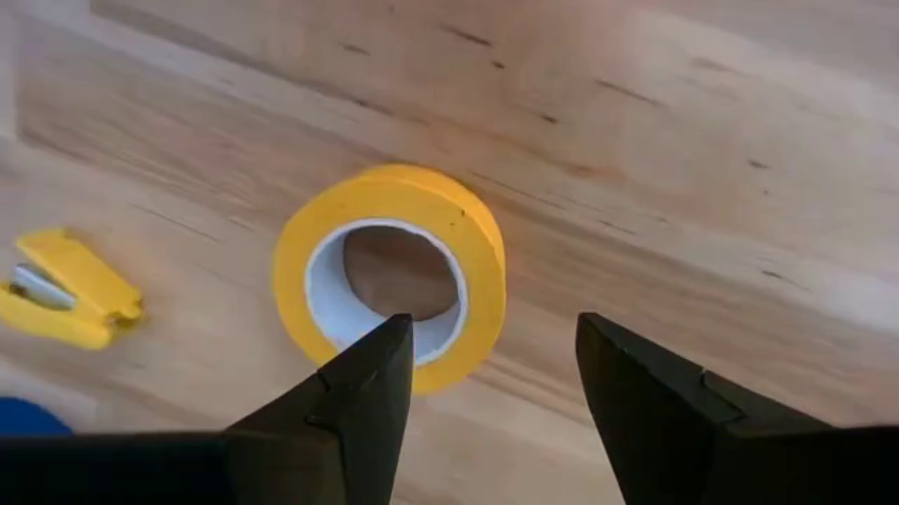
Query: For someone behind the camera facing the same way, is the small yellow stapler seen at (63, 300) on their left-hand side?
Result: yes
Query: If the small yellow stapler seen at (63, 300) were dragged vertically to the bottom of the photo, would the bottom-left quarter contain it?
Result: yes
